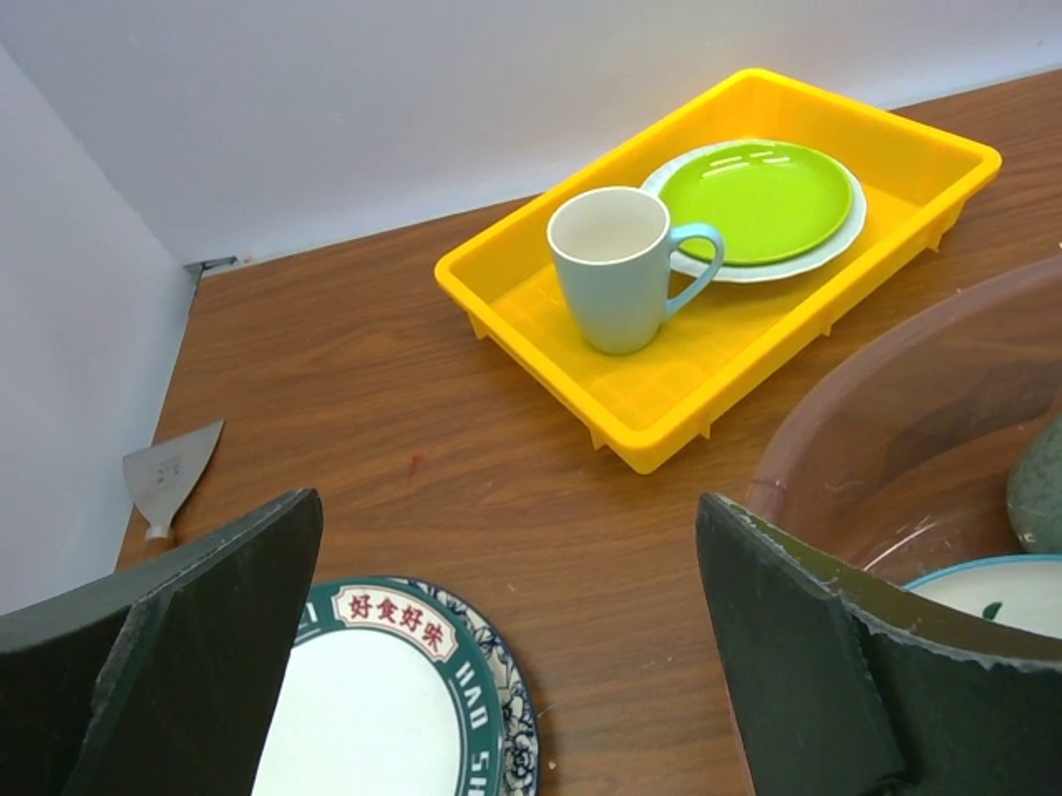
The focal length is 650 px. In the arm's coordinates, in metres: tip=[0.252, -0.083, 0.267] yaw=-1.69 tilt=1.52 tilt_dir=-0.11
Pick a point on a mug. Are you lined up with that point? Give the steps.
Mug: pixel (614, 239)
Where the gripper would land, going straight down: (619, 740)
Error right in the image ≈ 0.032 m
Error up in the image ≈ 0.310 m
Image right, in the arm's axes = (cos(yaw), sin(yaw)) = (cos(-1.69), sin(-1.69)) = (-0.119, -0.993)
Image up, in the arm's axes = (-sin(yaw), cos(yaw)) = (0.993, -0.119)
Move = error right × image right + error up × image up = 0.032 × (-0.119, -0.993) + 0.310 × (0.993, -0.119) = (0.304, -0.069) m
Goal = tip + move = (0.252, -0.083) + (0.304, -0.069) = (0.556, -0.152) m
Length of the move = √(0.304² + (-0.069)²) = 0.312 m
Lined up (within 0.02 m)? 0.312 ≥ 0.02, so no
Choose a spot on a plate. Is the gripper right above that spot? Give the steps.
Plate: pixel (389, 708)
Where the gripper would land, going straight down: (619, 740)
Error right in the image ≈ -0.126 m
Error up in the image ≈ 0.020 m
Image right, in the arm's axes = (cos(yaw), sin(yaw)) = (cos(-1.69), sin(-1.69)) = (-0.119, -0.993)
Image up, in the arm's axes = (-sin(yaw), cos(yaw)) = (0.993, -0.119)
Move = error right × image right + error up × image up = -0.126 × (-0.119, -0.993) + 0.020 × (0.993, -0.119) = (0.035, 0.123) m
Goal = tip + move = (0.252, -0.083) + (0.035, 0.123) = (0.287, 0.040) m
Length of the move = √(0.035² + 0.123²) = 0.128 m
Lined up (within 0.02 m)? 0.128 ≥ 0.02, so no
